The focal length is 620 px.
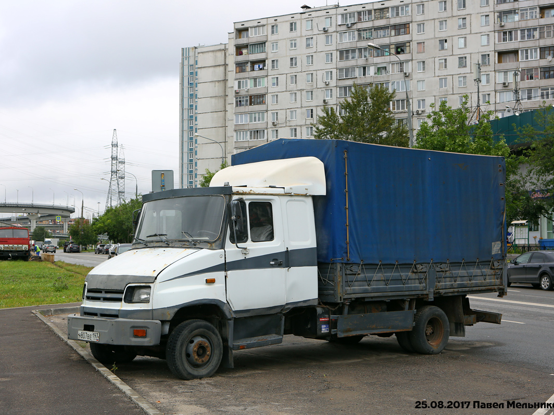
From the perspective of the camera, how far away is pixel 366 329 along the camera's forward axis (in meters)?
9.36

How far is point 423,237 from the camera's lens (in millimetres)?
10044

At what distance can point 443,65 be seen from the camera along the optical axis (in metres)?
79.0

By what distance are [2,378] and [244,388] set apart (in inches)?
123

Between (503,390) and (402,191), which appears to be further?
(402,191)

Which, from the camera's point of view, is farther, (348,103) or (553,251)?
(348,103)

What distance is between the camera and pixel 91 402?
6.54m

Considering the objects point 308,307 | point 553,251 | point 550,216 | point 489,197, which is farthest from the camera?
point 550,216

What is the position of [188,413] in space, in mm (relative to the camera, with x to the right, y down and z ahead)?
(-911, 2132, 6340)

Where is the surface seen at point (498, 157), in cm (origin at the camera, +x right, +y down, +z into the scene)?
(413, -94, 1158)

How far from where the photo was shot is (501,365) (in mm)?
9327

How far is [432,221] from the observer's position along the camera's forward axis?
33.5 feet

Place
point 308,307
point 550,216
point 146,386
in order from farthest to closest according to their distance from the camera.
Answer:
point 550,216 → point 308,307 → point 146,386

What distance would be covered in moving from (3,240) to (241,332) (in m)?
45.8

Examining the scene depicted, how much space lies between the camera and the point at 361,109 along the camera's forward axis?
43.9 metres

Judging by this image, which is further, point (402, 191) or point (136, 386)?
point (402, 191)

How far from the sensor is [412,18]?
79258 millimetres

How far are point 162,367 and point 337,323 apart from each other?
261cm

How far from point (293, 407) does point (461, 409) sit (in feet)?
5.99

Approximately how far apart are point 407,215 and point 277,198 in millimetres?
2400

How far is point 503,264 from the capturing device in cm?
1122

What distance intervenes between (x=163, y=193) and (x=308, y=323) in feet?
9.26

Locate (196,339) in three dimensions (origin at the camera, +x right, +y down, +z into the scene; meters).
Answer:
(-1.02, 1.68, 7.80)
